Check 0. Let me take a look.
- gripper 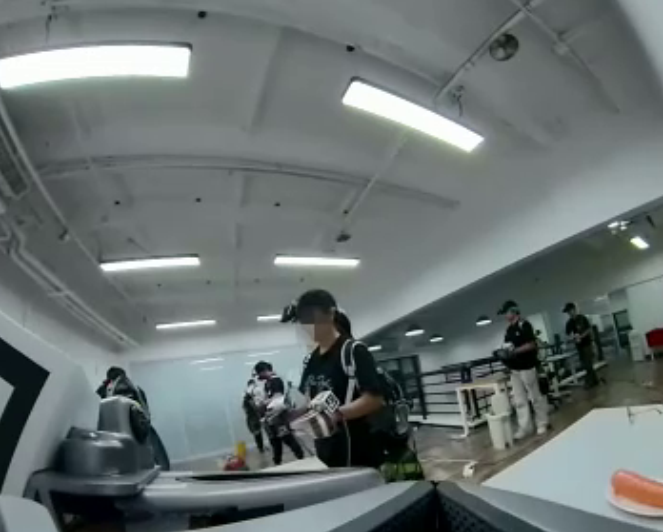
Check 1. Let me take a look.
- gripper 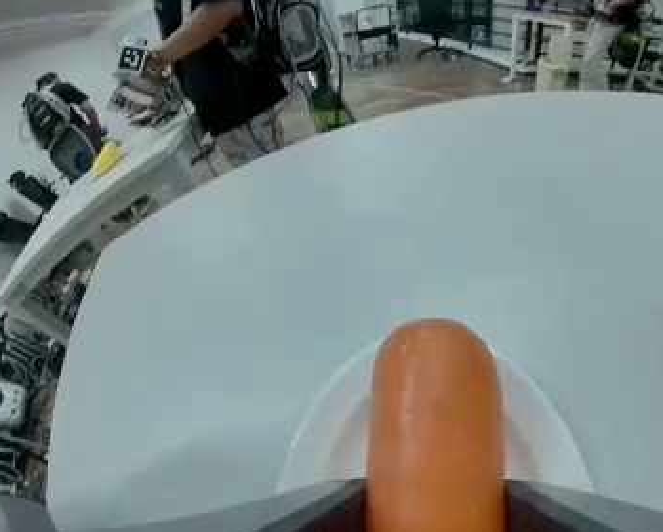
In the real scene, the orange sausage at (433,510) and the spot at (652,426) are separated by 0.1 m, point to point.
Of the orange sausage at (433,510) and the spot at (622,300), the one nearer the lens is the orange sausage at (433,510).
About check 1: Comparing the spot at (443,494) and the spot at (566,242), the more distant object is the spot at (566,242).
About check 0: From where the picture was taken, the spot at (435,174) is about 3.3 m away.
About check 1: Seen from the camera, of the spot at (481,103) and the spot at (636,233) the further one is the spot at (481,103).
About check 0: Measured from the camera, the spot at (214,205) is 3.9 m away.
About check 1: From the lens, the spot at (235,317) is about 0.2 m away.
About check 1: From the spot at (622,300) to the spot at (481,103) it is 0.3 m.
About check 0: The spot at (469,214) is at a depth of 3.6 m.
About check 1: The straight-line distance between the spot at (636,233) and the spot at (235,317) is 0.3 m.
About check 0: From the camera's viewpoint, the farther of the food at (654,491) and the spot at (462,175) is the spot at (462,175).
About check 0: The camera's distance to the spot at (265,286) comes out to 6.1 m.
